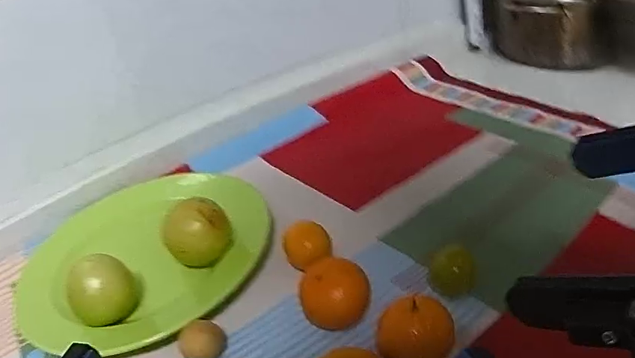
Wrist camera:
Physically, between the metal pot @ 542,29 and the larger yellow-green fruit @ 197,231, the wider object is the metal pot.
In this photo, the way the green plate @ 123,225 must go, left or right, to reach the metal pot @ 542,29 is right.
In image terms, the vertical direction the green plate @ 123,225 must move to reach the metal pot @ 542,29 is up.
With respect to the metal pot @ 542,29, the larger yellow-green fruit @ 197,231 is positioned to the left in the frame.
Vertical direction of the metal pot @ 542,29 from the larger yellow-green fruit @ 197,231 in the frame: up
